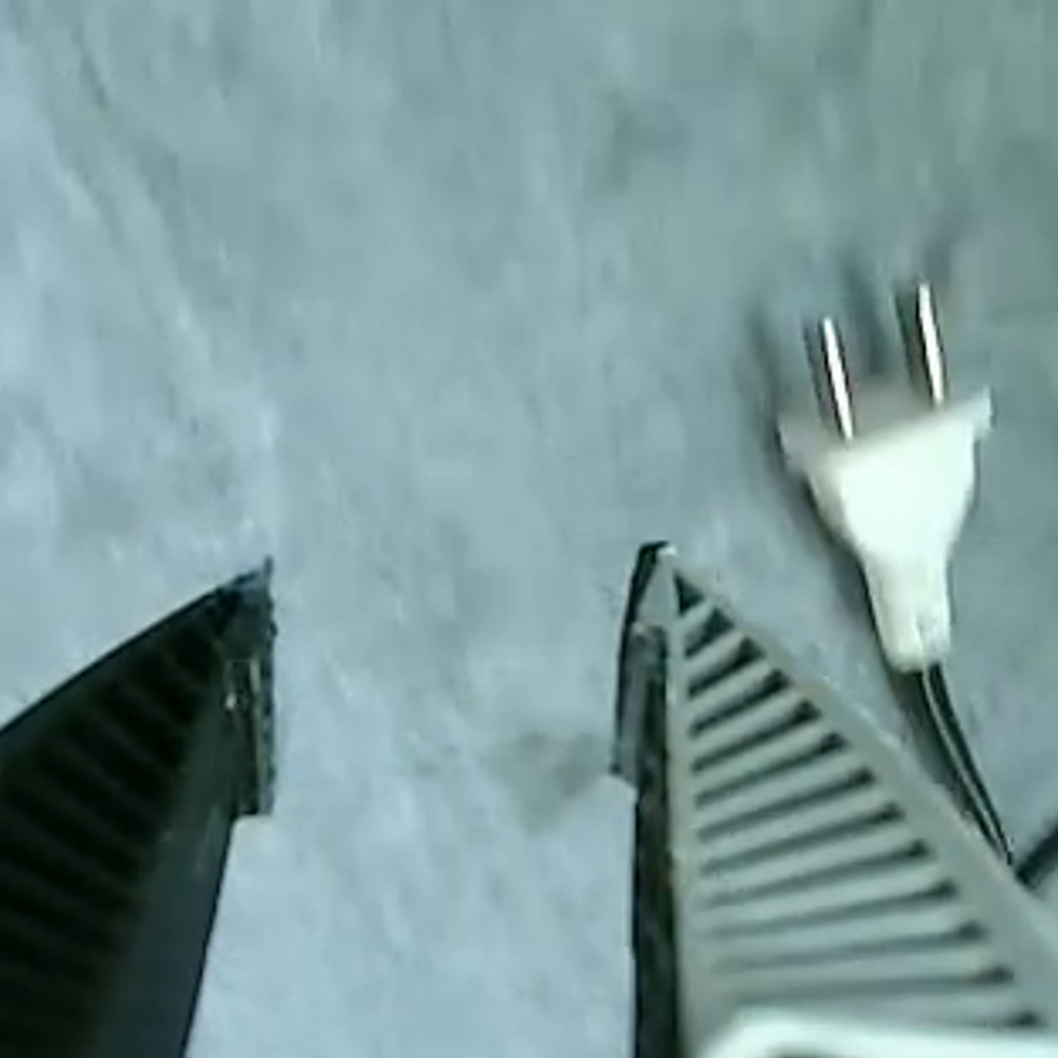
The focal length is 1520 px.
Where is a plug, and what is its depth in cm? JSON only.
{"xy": [887, 454], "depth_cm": 18.7}
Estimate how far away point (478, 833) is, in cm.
21.4
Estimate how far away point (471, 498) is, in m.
0.19
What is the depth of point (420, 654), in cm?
20.2
